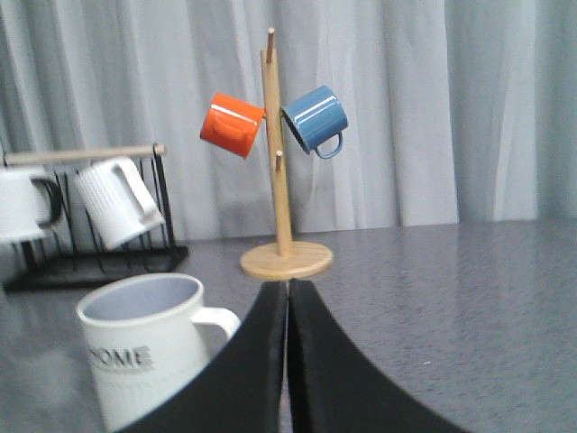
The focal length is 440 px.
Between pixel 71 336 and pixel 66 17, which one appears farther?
pixel 66 17

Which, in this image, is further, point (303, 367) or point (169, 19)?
point (169, 19)

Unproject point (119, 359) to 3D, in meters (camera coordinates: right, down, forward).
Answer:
(-0.102, 0.094, 0.275)

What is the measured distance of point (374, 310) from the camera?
0.48 meters

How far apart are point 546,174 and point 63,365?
2.499 feet

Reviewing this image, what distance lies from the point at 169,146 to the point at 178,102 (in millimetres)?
79

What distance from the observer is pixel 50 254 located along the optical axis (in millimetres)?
727

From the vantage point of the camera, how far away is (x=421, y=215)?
0.78 metres

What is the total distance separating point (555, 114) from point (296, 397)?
2.629 feet

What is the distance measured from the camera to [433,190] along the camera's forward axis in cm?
76.6

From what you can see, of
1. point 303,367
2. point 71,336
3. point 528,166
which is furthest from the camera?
point 528,166

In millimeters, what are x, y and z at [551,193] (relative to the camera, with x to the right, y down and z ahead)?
(454, -21, 765)

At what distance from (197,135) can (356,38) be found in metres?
0.32

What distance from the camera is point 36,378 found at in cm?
39.7

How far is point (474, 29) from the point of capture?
703 millimetres

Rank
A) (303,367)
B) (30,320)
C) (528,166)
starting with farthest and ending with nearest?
(528,166)
(30,320)
(303,367)

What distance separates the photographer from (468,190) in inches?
30.30

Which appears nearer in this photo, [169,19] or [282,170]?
[282,170]

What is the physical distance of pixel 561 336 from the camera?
1.309 feet

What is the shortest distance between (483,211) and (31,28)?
83.7 cm

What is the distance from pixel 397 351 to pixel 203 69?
576mm

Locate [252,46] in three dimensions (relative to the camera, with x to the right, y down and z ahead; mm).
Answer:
(-54, -265, 741)

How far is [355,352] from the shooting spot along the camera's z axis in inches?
3.14
